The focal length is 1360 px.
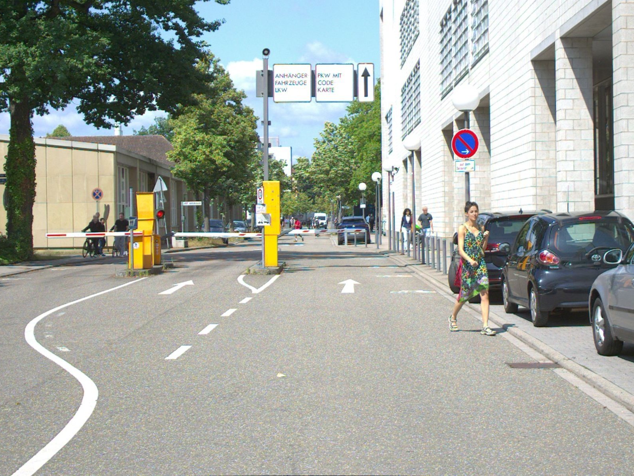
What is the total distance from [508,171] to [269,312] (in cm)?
1725

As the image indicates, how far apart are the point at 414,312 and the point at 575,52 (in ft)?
27.0

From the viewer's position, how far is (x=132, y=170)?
69.3 metres

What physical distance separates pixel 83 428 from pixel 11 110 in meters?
33.8

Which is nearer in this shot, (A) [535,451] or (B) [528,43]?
(A) [535,451]

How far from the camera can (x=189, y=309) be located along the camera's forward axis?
71.2 ft

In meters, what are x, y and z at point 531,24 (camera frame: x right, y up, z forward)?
(5.05, 4.98, 32.02)

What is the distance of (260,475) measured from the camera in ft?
26.2

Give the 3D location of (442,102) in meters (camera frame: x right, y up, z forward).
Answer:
(5.46, 5.89, 59.37)

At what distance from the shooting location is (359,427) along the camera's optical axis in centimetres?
976

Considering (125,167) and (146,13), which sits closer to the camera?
(146,13)

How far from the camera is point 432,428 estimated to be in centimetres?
975

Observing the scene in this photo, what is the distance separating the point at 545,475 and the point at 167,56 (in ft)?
134

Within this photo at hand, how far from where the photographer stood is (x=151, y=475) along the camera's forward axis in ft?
26.3

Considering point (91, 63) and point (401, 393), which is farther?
point (91, 63)

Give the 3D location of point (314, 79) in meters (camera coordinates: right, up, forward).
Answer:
(-0.08, 4.24, 36.58)

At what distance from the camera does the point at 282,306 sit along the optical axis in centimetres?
2237

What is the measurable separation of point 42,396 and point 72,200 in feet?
177

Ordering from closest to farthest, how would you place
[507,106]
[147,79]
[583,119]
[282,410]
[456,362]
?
[282,410]
[456,362]
[583,119]
[507,106]
[147,79]

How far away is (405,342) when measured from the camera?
16.2 m

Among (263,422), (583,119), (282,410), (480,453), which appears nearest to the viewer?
(480,453)

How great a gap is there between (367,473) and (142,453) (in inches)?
63.3

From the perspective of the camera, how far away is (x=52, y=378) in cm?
1263
